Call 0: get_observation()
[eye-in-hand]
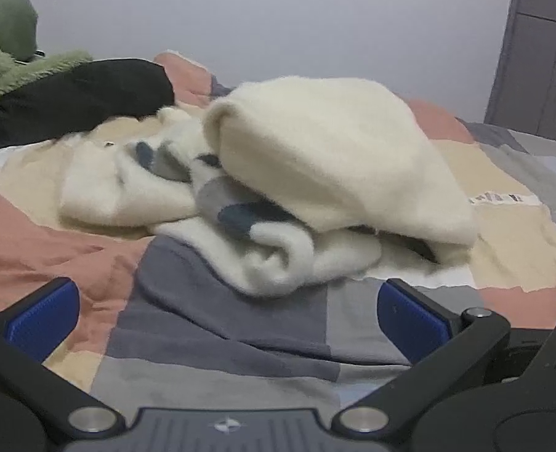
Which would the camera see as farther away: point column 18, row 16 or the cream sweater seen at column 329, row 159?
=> Point column 18, row 16
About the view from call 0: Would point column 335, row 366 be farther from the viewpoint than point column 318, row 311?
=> No
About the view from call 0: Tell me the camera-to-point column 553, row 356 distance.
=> ~7.7 centimetres
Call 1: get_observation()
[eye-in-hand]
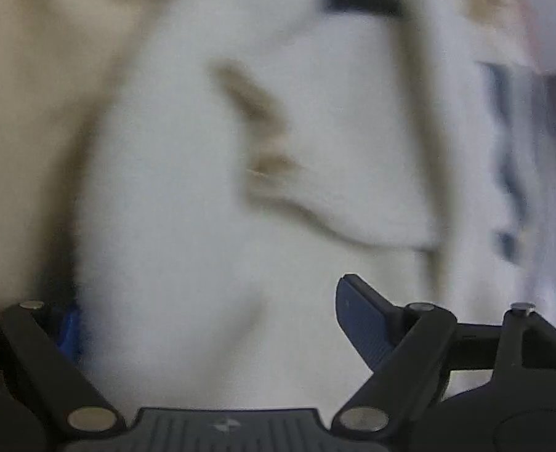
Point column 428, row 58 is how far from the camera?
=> ~22.1 centimetres
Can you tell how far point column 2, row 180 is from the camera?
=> ~12.9 centimetres
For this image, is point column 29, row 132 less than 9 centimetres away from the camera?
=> No
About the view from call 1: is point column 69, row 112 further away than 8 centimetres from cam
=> Yes
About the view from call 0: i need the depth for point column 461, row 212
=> ~47.3 centimetres
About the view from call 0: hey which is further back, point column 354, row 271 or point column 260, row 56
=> Point column 260, row 56
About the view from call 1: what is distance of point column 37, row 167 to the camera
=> ~13.8 centimetres
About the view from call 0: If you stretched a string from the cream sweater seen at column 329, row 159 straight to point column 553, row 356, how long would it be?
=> ~34.6 centimetres
